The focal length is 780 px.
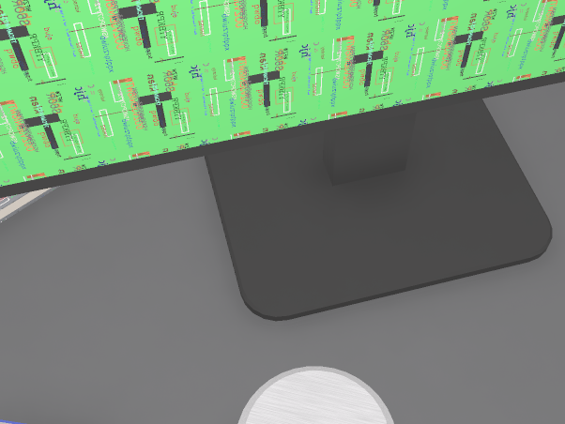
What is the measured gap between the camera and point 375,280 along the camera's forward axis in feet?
1.684

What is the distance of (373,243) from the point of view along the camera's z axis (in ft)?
1.737

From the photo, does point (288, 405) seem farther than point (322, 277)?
No

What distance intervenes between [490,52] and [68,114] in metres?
0.249

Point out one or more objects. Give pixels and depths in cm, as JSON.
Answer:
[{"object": "monitor", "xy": [283, 80], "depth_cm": 44.2}]

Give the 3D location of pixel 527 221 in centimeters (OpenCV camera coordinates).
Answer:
(16.9, 0.7, 53.9)

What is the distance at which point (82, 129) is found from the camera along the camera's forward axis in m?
0.433

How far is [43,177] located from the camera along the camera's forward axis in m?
0.457

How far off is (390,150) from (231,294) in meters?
0.148

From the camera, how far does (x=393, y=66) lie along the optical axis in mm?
457

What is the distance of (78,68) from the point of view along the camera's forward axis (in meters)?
0.397

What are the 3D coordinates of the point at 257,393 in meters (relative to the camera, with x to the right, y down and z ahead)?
(-0.012, 0.085, 0.367)

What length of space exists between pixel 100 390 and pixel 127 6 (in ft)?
0.780

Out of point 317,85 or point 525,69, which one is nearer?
point 317,85

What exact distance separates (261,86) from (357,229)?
14.0cm

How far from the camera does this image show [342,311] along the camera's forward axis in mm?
511

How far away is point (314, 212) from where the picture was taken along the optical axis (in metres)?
0.544

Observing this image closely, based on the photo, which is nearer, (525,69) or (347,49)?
(347,49)
